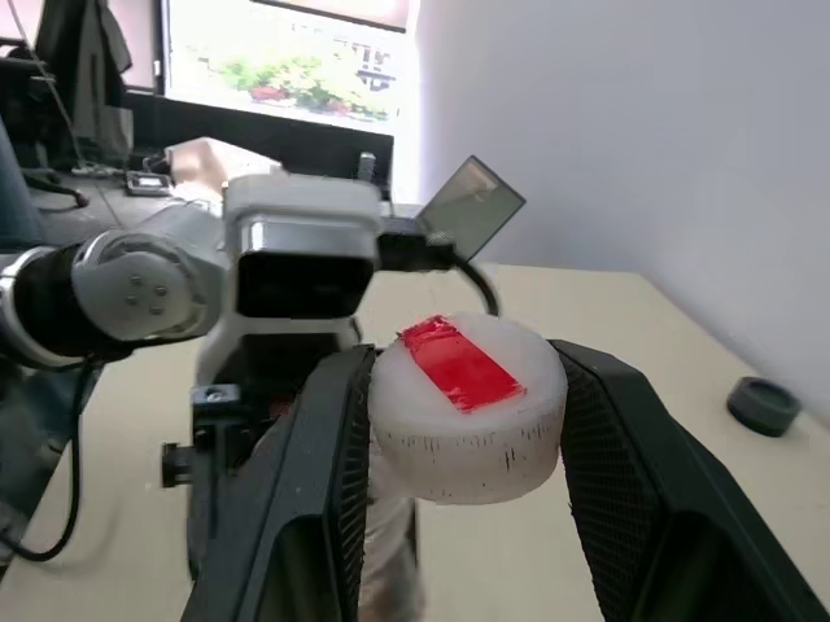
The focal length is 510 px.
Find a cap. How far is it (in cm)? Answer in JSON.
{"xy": [467, 408], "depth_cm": 8.3}
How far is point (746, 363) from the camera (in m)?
0.690
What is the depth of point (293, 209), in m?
0.149
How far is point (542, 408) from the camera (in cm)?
8.3
